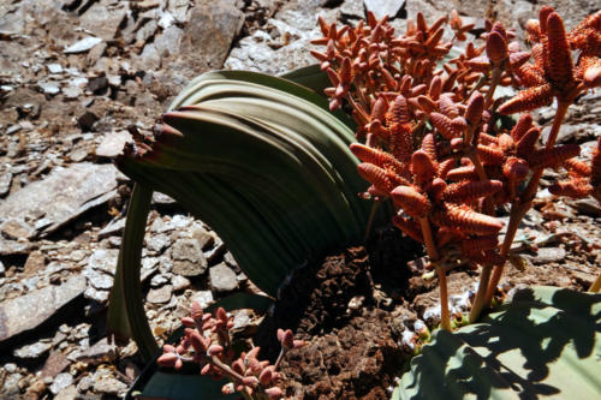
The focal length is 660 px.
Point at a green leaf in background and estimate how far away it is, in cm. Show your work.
Position in the image: (248, 179)
Edges: (120, 256), (351, 121)
Span in pixels = sqrt((351 - 120)^2 + (256 - 121)^2) = 268 px
Real span: about 26.6 cm
Distance from the camera = focal length * real span / span in pixels = 660 * 26.6 / 268 = 65.5 cm
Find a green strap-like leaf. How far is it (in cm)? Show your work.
Position in the image: (130, 279)
Edges: (136, 184), (142, 356)
Span in pixels = sqrt((142 - 136)^2 + (356 - 184)^2) = 172 px
Real span: about 17.0 cm
Distance from the camera = focal length * real span / span in pixels = 660 * 17.0 / 172 = 65.2 cm
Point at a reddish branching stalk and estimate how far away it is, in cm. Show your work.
Position in the image: (222, 356)
Edges: (165, 345), (280, 377)
Span in pixels = sqrt((280 - 165)^2 + (377 - 345)^2) = 119 px
Real span: about 9.2 cm
Distance from the camera = focal length * real span / span in pixels = 660 * 9.2 / 119 = 51.0 cm
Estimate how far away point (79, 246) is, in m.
0.90
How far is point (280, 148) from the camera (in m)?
0.63
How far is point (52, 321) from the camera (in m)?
0.79
